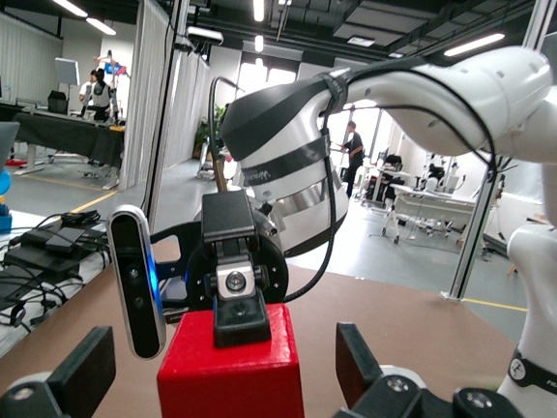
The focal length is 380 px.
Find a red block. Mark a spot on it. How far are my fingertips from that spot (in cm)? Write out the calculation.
Where the fingertips would meet: pixel (227, 331), depth ≈ 16.4 cm
Red block: pixel (205, 381), depth ≈ 16.7 cm
Ahead = object depth - fingertip depth = 16.7 - 16.4 = 0.3 cm
Right of the fingertips ≈ -1.0 cm
Down from the fingertips ≈ 2.4 cm
Total distance = √(ahead² + right² + down²) = √(0.3² + (-1.0)² + 2.4²) = 2.6 cm
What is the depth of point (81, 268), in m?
1.086
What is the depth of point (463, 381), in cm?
87.6
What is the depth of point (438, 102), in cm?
42.4
